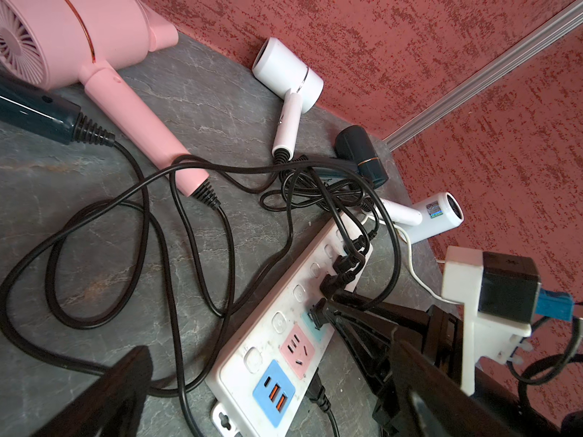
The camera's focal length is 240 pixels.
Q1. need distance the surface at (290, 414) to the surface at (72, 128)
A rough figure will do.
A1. 282 mm.

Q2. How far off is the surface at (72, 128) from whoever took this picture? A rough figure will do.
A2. 179 mm.

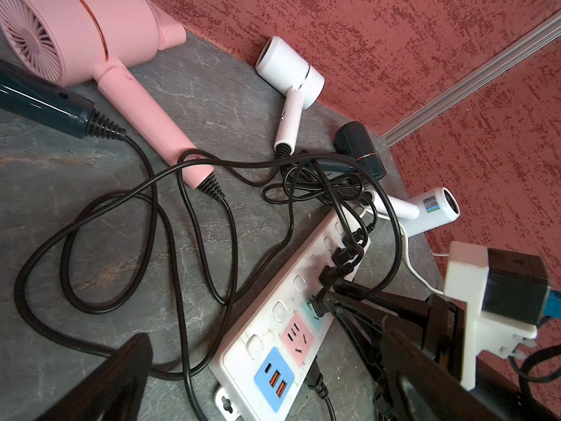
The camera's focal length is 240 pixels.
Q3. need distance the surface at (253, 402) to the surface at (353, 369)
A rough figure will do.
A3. 177 mm.

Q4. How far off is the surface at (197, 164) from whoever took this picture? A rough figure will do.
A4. 225 mm.

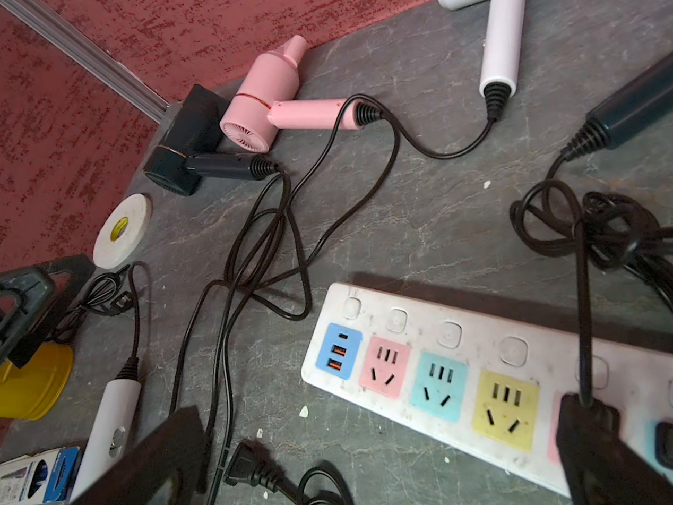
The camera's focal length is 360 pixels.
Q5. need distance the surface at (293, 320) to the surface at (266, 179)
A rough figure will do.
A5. 211 mm.

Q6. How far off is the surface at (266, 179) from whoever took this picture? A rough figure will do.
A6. 482 mm.

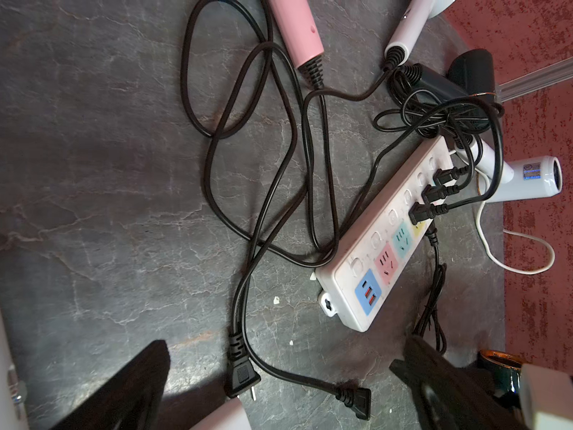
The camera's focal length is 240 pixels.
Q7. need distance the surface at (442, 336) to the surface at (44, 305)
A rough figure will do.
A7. 459 mm.

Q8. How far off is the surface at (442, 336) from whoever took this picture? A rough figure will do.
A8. 368 mm.

